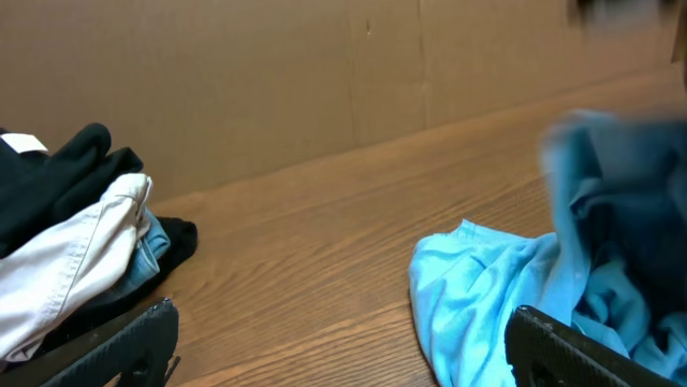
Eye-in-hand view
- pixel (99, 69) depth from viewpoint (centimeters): 48
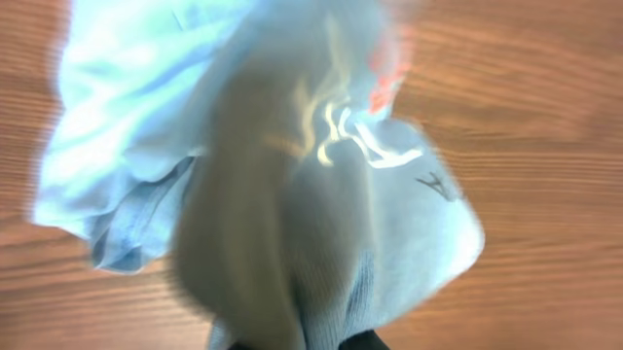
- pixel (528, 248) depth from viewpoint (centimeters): 28
